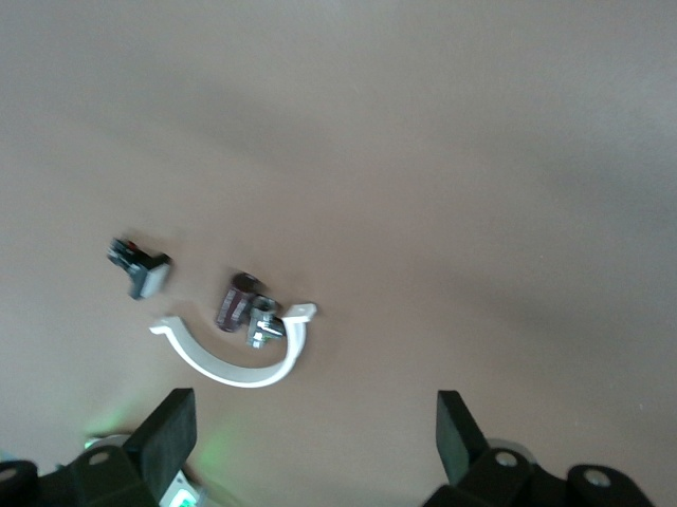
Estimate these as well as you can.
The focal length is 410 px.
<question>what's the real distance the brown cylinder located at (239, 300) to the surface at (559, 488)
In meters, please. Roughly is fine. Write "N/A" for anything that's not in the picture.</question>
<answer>0.35 meters</answer>
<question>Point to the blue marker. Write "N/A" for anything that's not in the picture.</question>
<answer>N/A</answer>
